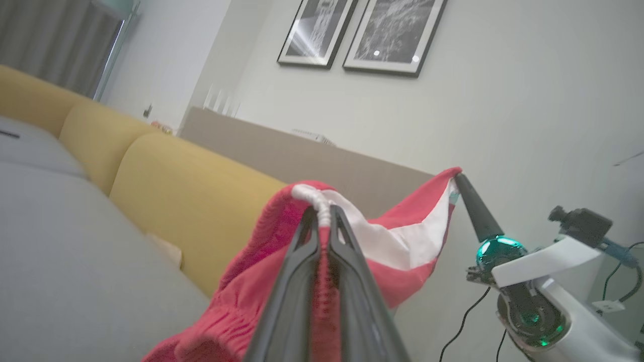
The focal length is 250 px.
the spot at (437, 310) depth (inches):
35.1
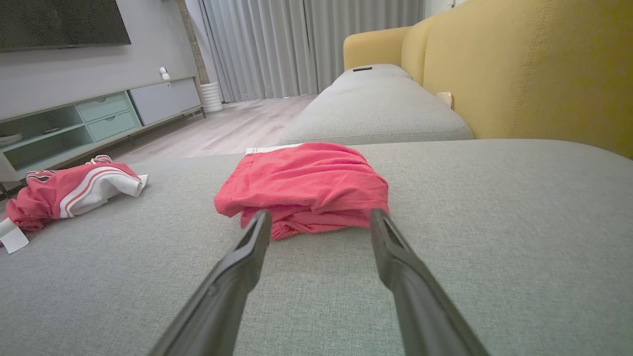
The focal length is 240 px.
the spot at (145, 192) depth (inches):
15.5
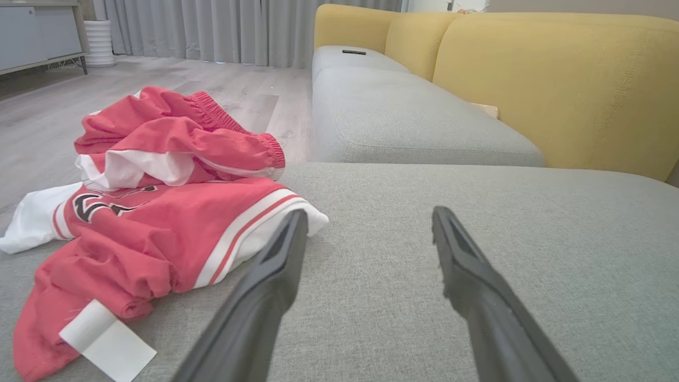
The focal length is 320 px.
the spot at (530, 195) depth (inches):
16.6
